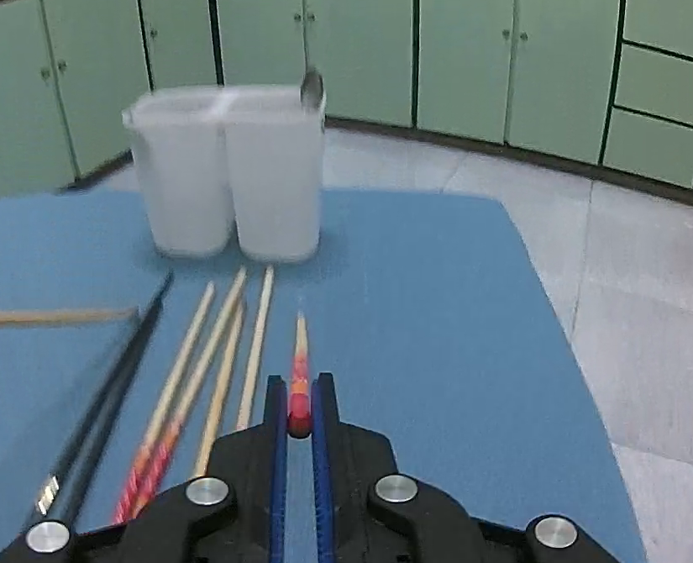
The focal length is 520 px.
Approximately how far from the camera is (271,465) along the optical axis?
84 millimetres

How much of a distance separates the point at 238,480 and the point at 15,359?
31.3 centimetres

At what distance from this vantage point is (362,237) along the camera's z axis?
1.442ft

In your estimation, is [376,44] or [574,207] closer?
[574,207]

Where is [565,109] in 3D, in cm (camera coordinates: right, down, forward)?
(77.9, -58.6, 162.1)

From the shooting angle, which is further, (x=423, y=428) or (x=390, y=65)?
(x=390, y=65)

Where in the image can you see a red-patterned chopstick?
(298,375)

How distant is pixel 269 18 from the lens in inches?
75.64

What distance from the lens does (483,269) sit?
401 mm

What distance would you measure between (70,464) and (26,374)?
0.300 feet

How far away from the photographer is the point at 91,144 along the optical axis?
162.9cm

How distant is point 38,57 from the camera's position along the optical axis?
1.308m

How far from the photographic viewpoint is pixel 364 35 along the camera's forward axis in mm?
1803

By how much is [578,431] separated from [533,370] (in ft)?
0.174

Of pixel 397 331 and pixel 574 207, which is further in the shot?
pixel 574 207

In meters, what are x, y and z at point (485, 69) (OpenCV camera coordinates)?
(0.504, -0.740, 1.674)

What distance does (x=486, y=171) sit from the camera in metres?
1.748

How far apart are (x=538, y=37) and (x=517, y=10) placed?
0.115m
